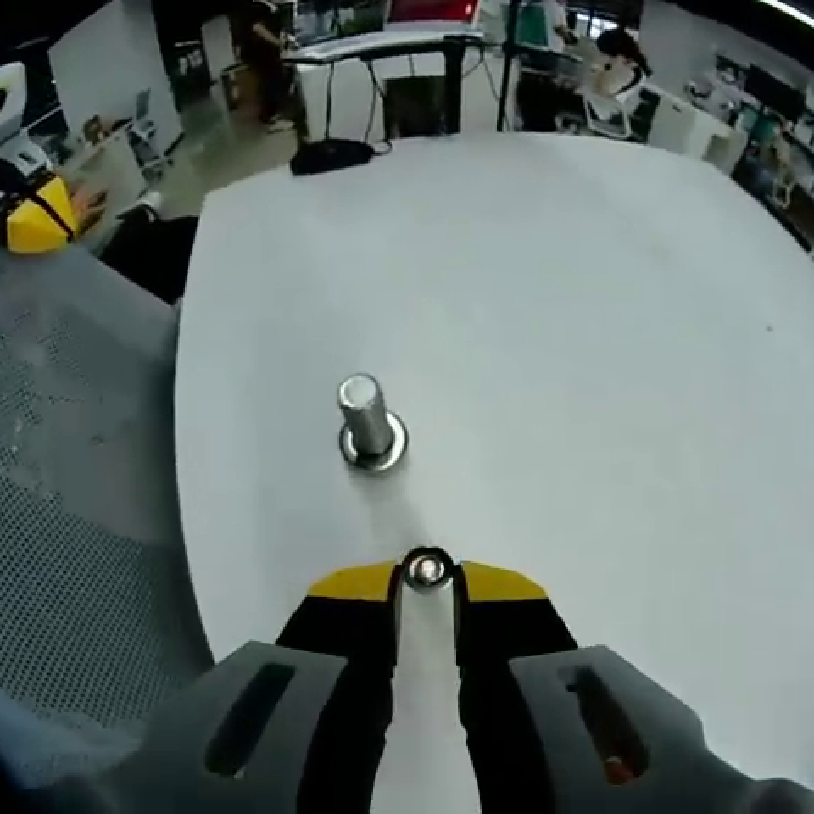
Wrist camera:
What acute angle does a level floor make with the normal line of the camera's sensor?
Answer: 62°.
